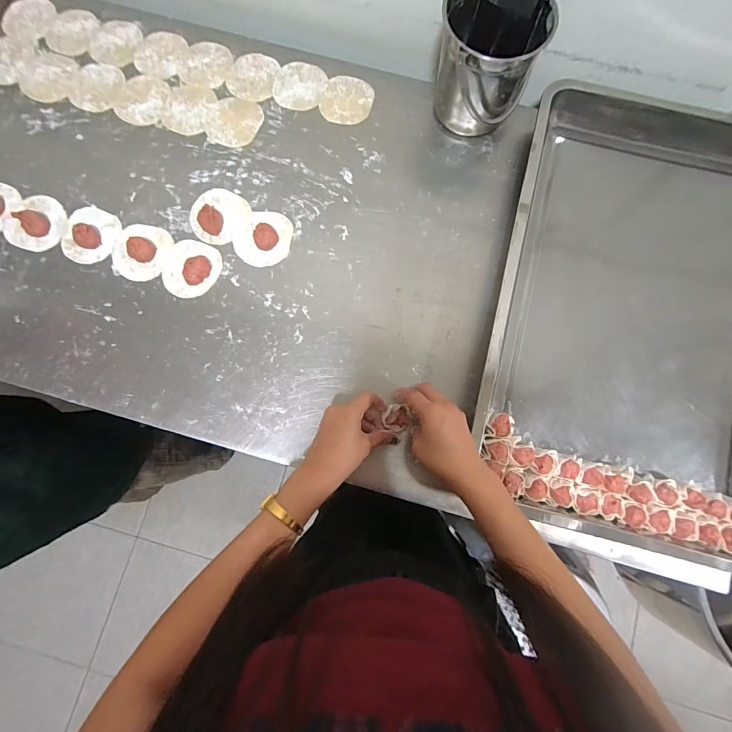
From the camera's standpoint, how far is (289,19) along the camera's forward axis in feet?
1.858

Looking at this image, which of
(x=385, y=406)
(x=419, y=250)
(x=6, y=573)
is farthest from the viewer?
(x=6, y=573)

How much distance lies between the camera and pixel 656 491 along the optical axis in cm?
45.8

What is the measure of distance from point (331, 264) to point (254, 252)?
0.360 ft

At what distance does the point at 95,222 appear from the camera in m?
0.540

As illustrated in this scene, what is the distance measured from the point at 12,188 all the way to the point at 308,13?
1.630ft

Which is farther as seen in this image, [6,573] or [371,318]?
[6,573]

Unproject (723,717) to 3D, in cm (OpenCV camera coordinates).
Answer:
(105.1, 103.5, 112.2)

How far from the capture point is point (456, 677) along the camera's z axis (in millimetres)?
186

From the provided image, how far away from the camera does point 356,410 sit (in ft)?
1.437

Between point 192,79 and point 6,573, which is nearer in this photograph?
point 192,79

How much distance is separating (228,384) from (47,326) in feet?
0.867

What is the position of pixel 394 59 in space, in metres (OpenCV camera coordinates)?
(0.044, -0.465, 0.578)

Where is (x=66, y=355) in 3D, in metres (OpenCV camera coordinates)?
(-0.403, -0.014, 0.513)

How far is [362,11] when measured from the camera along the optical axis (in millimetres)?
538

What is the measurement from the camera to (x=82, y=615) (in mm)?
1212

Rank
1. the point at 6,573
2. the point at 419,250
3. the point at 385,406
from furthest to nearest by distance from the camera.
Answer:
1. the point at 6,573
2. the point at 419,250
3. the point at 385,406

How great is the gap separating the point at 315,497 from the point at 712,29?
2.424 ft

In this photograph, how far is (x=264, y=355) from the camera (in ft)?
1.696

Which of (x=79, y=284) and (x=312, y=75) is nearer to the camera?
(x=79, y=284)

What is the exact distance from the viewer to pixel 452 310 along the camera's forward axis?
52.6 centimetres

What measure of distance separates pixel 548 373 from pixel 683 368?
189 millimetres

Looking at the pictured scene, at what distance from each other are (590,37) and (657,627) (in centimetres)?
152.3
